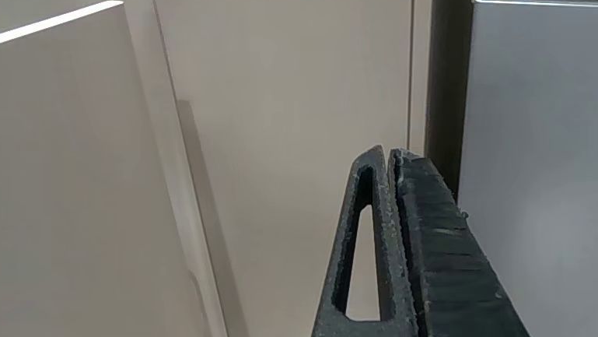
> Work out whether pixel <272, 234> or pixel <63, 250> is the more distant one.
pixel <272, 234>
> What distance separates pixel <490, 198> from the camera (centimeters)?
46.1
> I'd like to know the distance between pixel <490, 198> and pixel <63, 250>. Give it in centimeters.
42.6
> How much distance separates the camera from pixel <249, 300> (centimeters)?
80.6
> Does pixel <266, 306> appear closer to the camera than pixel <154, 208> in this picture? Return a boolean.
false
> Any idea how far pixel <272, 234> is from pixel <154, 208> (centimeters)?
16.2
